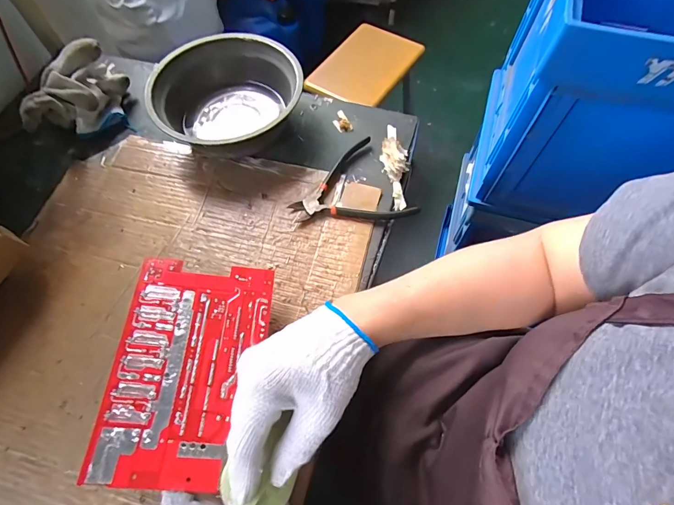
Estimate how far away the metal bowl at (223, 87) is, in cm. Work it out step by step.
Opposite edges: (144, 92), (302, 92)
Physical size across the line of sight ≈ 20.9 cm
Apparent size = 302 − 144 = 158 px
Focal length ≈ 360 px
Depth = focal length × physical size / apparent size = 360 × 20.9 / 158 = 47.6 cm
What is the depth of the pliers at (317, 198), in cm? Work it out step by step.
Opposite edges: (288, 207), (418, 212)
Physical size across the line of sight ≈ 16.0 cm
Apparent size = √((418 − 288)² + (212 − 207)²) = 130 px
Depth = focal length × physical size / apparent size = 360 × 16.0 / 130 = 44.3 cm
